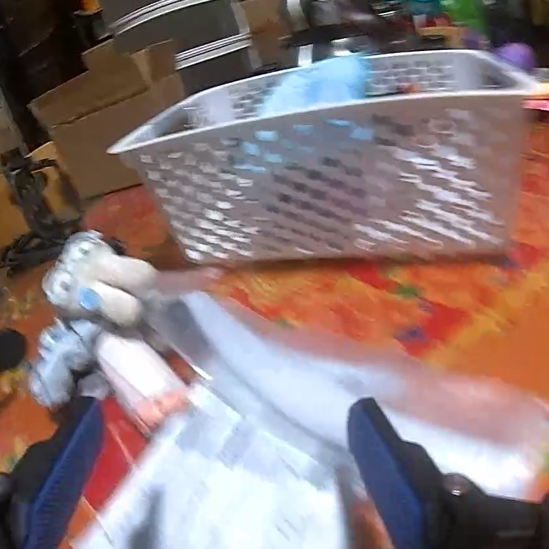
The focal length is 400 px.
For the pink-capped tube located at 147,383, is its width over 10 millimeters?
Yes

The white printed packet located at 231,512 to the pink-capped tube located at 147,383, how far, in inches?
3.5 inches

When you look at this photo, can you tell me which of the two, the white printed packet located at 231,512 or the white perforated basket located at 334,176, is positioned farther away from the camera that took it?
The white perforated basket

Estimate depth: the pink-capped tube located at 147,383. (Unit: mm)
214 millimeters

